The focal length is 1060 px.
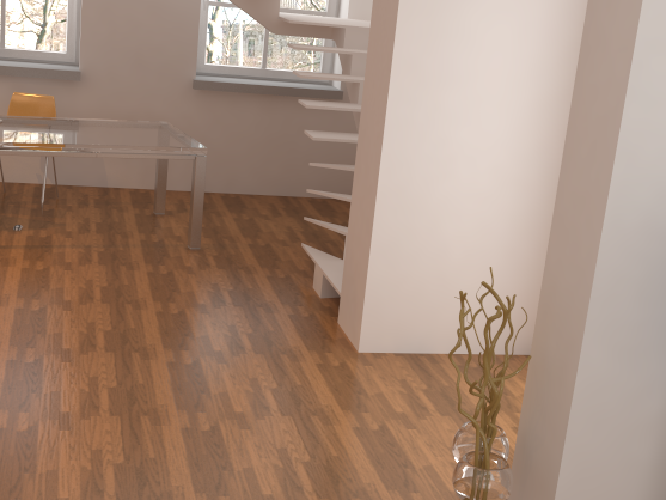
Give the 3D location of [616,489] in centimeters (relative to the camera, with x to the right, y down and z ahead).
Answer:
(96, 81, 360)

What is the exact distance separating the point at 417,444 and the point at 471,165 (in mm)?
1682

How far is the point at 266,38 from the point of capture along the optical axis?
9629mm

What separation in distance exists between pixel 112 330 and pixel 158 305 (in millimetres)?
539

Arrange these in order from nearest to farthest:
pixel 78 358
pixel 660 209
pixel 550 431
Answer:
pixel 660 209 → pixel 550 431 → pixel 78 358

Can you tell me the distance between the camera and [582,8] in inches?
224

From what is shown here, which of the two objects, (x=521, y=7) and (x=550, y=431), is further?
(x=521, y=7)

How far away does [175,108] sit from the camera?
9.28 m

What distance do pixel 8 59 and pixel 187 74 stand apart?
1.55 meters

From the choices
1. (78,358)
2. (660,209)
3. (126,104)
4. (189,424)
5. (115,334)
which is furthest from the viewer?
(126,104)

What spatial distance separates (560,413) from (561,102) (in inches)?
106

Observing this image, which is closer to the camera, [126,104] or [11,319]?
[11,319]

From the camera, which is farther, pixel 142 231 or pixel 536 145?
pixel 142 231

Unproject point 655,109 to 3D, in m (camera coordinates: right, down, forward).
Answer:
(0.98, -0.43, 3.24)

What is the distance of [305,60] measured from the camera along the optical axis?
11.5 meters

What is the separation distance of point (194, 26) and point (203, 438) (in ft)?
17.2

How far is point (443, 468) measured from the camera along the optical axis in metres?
4.65

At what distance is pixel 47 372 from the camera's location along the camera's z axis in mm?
5219

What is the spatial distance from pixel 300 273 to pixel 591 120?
4.12 metres

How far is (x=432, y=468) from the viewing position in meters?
4.64

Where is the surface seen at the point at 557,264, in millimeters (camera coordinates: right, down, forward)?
(761, 51, 3598)

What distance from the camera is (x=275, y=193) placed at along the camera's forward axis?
9.69 m

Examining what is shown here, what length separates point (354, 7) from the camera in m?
9.39
